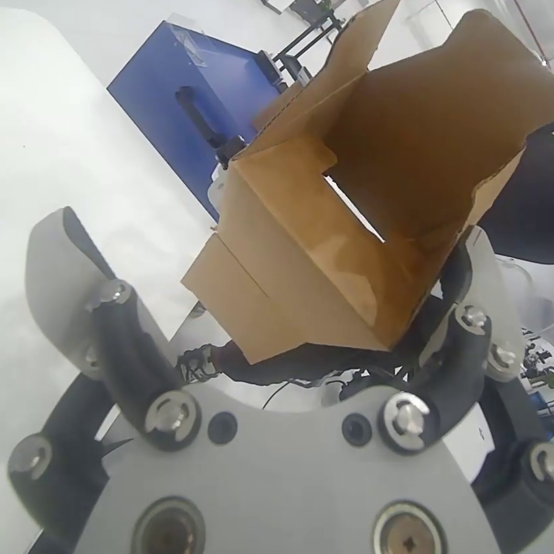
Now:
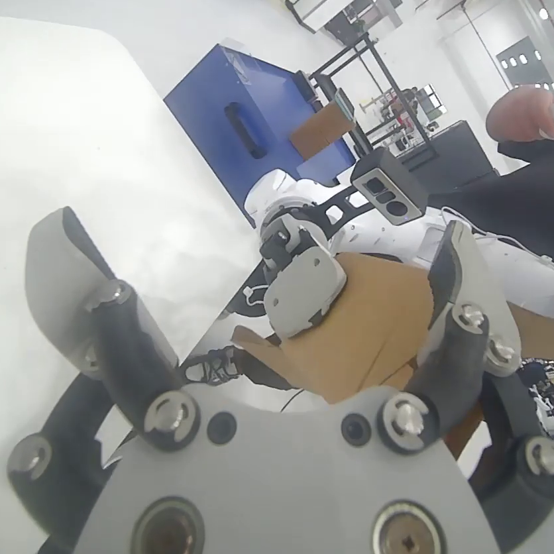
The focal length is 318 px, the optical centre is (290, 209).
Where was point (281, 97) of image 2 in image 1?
[241, 79]
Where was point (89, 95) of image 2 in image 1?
[11, 83]
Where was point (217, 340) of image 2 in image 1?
[191, 340]
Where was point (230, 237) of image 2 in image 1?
[189, 232]
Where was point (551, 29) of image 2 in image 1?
[512, 5]
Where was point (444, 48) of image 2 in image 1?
[411, 27]
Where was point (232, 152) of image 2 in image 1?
[187, 141]
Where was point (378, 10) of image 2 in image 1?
out of view
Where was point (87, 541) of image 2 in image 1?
on the gripper
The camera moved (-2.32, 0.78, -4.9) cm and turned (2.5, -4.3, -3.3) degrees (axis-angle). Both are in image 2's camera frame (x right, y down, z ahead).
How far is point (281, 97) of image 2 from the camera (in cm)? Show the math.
Match in image 1: (241, 79)
Lens distortion: small
With the camera's turn undone = (241, 79) rotated by (-2.5, 4.3, 3.3) degrees = (273, 94)
Shift in x = 273 - 281 = -8 px, too small to triangulate
Depth by eye ≈ 93.5 cm
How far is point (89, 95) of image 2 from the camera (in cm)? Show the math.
Match in image 1: (11, 83)
Lens distortion: too large to triangulate
Depth by eye ≈ 54.3 cm
